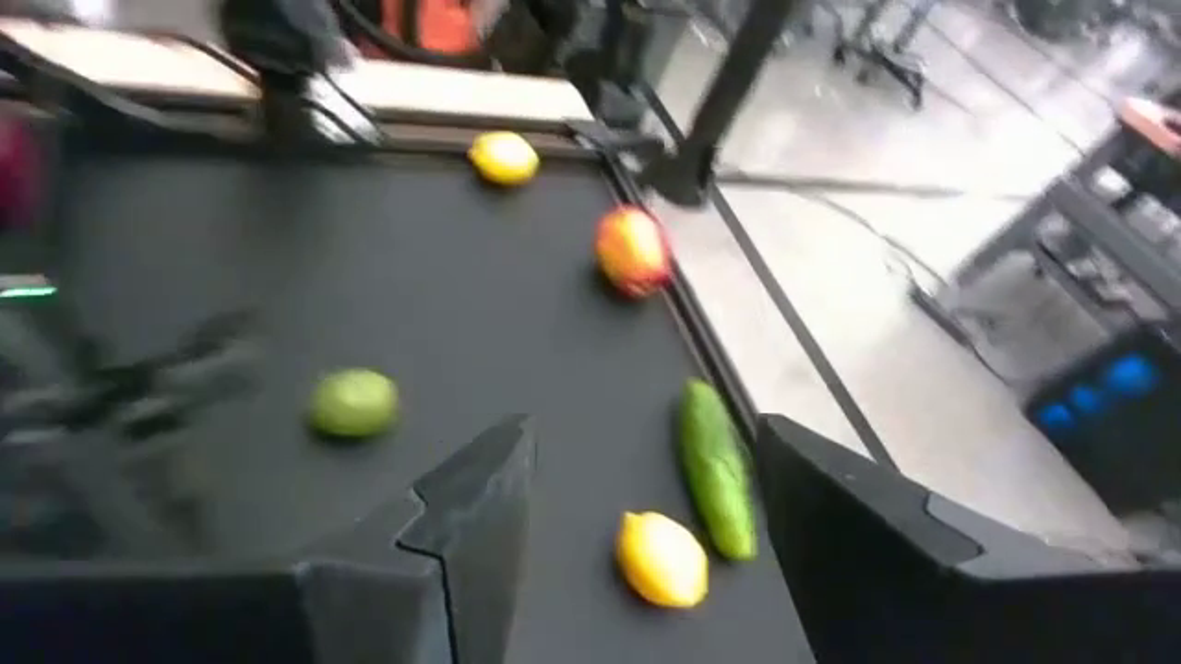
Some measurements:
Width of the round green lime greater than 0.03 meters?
Yep.
